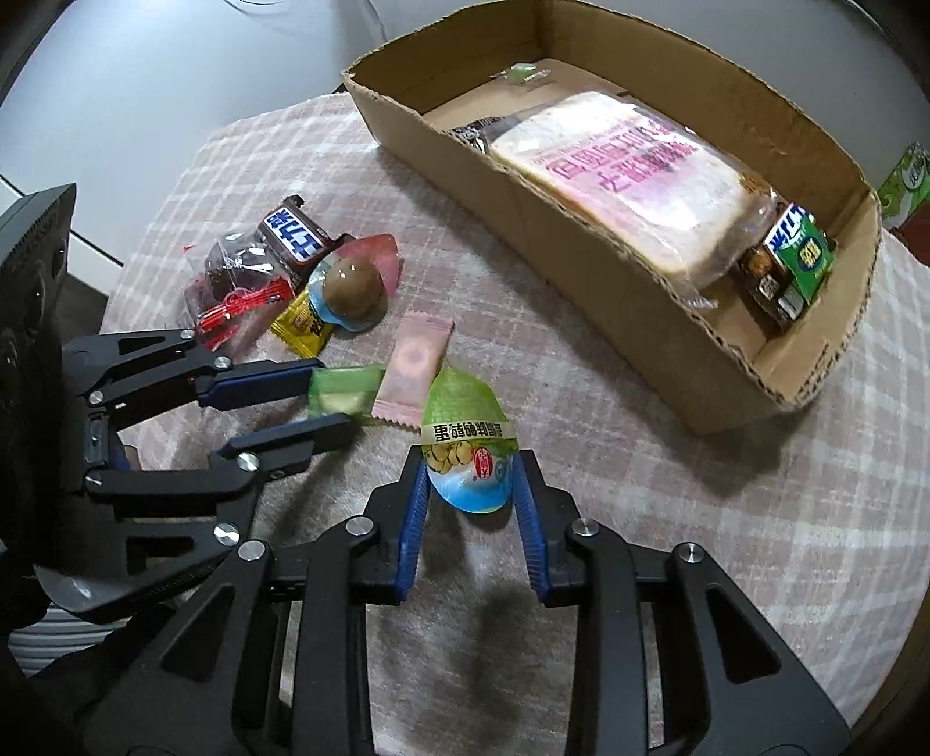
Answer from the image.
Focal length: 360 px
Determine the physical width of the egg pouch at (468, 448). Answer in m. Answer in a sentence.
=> Edge to edge, the egg pouch at (468, 448) spans 0.034 metres.
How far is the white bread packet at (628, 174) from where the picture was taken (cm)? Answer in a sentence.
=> The white bread packet at (628, 174) has a depth from the camera of 10.7 centimetres.
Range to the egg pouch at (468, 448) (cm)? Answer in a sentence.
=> The depth of the egg pouch at (468, 448) is 10.9 centimetres.
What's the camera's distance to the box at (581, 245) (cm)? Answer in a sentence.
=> The box at (581, 245) lies at roughly 9.2 centimetres from the camera.
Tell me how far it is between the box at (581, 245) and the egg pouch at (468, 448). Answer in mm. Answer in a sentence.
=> The box at (581, 245) and the egg pouch at (468, 448) sit about 69 millimetres from each other.
